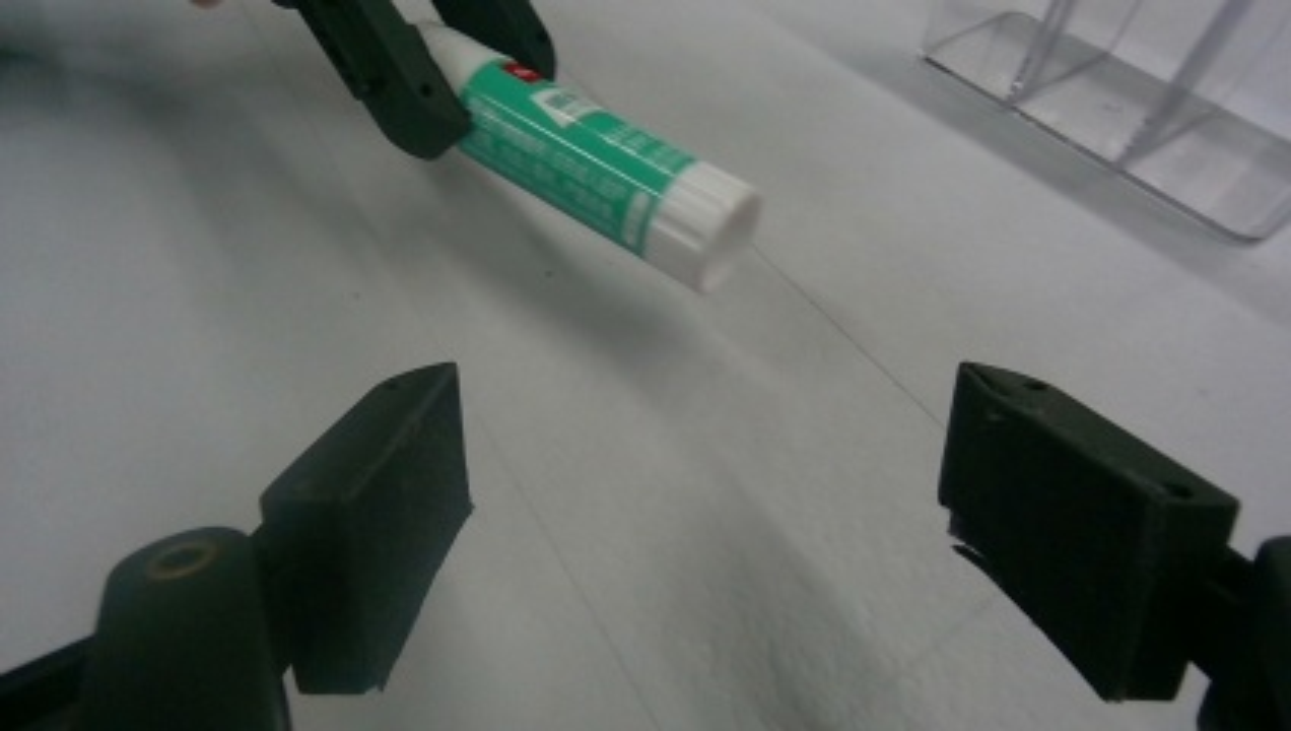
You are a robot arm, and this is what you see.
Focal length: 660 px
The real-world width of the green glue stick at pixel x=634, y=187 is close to 0.023 meters.
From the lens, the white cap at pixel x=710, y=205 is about 0.135 meters away.
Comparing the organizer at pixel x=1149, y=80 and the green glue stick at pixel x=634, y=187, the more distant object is the organizer.
